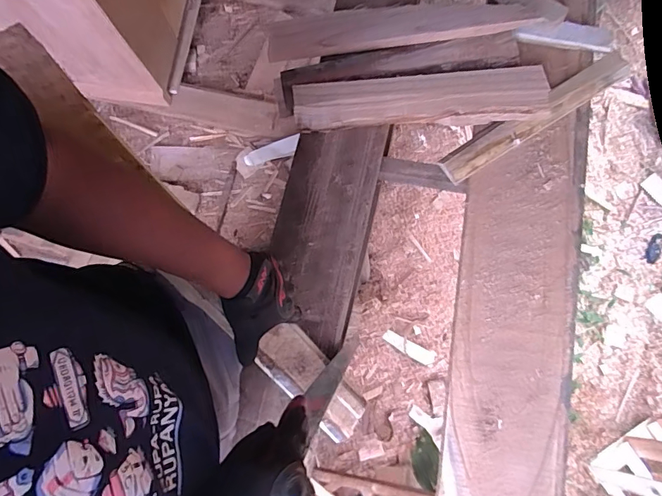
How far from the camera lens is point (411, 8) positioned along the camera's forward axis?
0.760 m

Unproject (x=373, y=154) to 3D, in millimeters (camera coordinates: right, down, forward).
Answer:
(75, -163, 753)

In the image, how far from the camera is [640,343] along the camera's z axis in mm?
1907

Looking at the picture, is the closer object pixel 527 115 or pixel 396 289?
pixel 527 115

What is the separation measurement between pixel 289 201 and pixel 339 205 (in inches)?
3.50

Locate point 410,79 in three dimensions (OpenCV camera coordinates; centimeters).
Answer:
(13.3, -28.3, 72.1)

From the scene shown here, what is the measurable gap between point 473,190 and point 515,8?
0.981 feet

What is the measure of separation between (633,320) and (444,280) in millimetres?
1061

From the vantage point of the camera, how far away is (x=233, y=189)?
143.7cm

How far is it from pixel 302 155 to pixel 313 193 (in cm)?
7.5

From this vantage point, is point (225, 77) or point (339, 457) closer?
point (339, 457)

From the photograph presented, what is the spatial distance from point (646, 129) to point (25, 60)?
7.586ft

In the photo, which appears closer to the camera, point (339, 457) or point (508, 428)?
point (508, 428)

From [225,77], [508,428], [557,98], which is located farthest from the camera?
[225,77]

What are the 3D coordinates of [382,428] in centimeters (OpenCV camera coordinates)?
(17.0, 59.4, 141.4)

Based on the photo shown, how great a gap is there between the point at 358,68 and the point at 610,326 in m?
1.797

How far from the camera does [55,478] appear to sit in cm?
21.8

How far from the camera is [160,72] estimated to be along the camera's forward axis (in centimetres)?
133.5

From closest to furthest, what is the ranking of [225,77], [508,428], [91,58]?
[508,428] → [91,58] → [225,77]

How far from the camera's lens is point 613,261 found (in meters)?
1.922

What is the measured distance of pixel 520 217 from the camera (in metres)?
0.713

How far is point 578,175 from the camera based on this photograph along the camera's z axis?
2.465 feet

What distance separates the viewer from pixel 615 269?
1.923m
